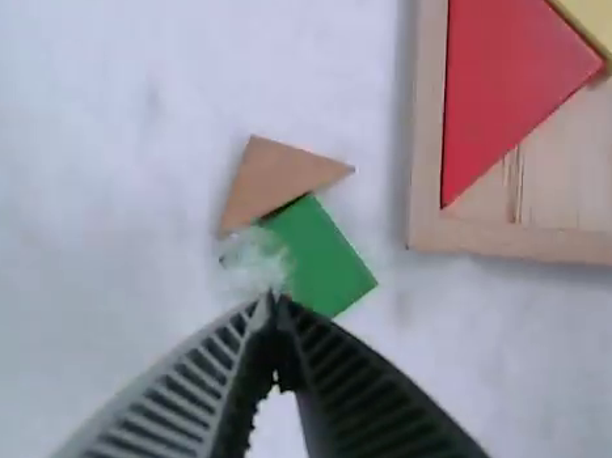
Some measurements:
tan triangle (x, y): (x=277, y=176)
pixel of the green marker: not in view
viewer distance to the spot at pixel (x=25, y=223): 8 inches
green square position in the image: (x=316, y=255)
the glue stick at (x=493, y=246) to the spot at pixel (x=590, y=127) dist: not in frame
